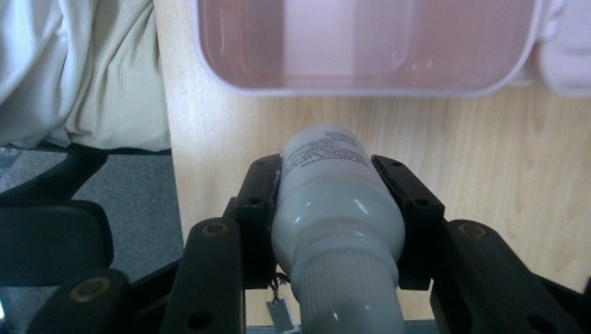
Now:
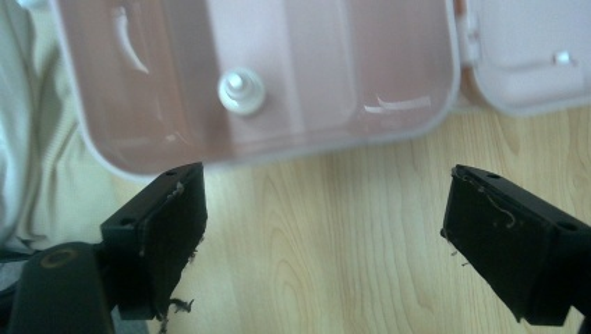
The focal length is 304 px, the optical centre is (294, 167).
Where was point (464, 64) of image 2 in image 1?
[537, 39]
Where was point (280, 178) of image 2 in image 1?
[321, 116]
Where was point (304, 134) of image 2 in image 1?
[351, 78]
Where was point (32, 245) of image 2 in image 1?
[74, 139]
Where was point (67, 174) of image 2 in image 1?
[118, 77]
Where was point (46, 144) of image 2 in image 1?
[101, 43]
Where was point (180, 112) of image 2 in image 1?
[240, 34]
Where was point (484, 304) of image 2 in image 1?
hidden
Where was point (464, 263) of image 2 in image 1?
hidden
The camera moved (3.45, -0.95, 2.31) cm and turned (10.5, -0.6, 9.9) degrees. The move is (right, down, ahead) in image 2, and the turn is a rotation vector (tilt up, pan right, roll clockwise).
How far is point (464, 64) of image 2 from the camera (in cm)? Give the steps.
Same point in image 1: (537, 39)
Lens distortion: small
With the camera's turn undone = (537, 39) rotated by (-10.5, 0.6, -9.9) degrees = (506, 63)
Parallax in x = 506 - 464 = 42 px
Pixels from centre = 506 - 294 = 212 px
Depth = (focal length * move right - pixels from centre * move ahead) / parallax = (304 * 3.45 - 212 * 2.31) / 42 = (1048.8 - 489.72) / 42 = 559.08 / 42 = 13.3 cm
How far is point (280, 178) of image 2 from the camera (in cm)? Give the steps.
Same point in image 1: (321, 116)
Lens distortion: small
With the camera's turn undone = (321, 116) rotated by (-10.5, 0.6, -9.9) degrees = (320, 168)
Parallax in x = 320 - 280 = 40 px
Pixels from centre = 320 - 294 = 26 px
Depth = (focal length * move right - pixels from centre * move ahead) / parallax = (304 * 3.45 - 26 * 2.31) / 40 = (1048.8 - 60.06) / 40 = 988.74 / 40 = 24.7 cm
